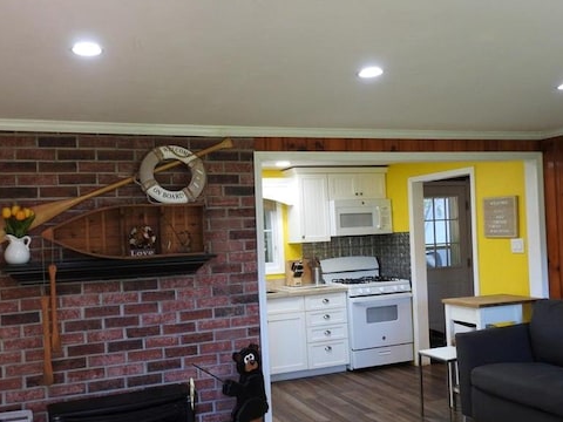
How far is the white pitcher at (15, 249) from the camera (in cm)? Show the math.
Edge pixels: (11, 234), (11, 265)
Real size ≈ 16.1 cm
Size in the image = 265 - 234 = 31 px
Focal length ≈ 510 px
Distance from the camera = focal length · real size / size in the image = 510 · 16.1 / 31 = 264.9 cm
